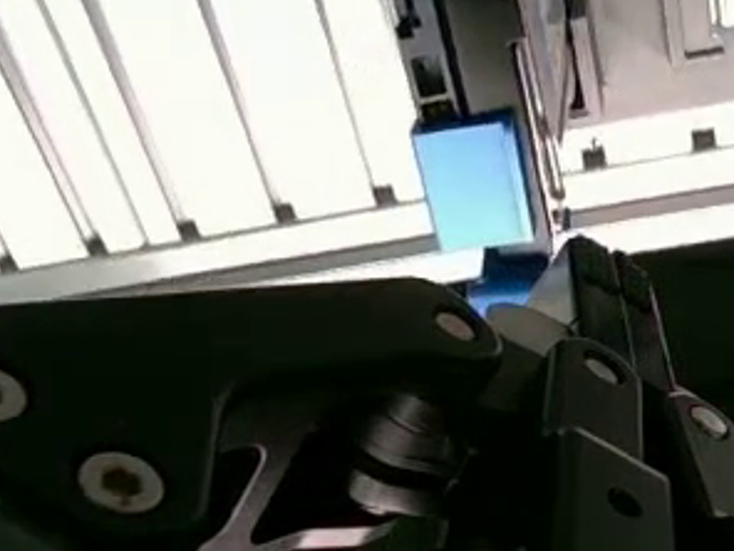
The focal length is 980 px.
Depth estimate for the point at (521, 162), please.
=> 0.194 m
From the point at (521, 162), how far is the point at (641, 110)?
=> 0.163 m
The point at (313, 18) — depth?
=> 0.353 m
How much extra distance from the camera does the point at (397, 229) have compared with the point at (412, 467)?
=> 0.275 m
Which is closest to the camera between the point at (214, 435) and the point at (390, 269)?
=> The point at (214, 435)
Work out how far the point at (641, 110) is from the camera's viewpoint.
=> 0.339 m
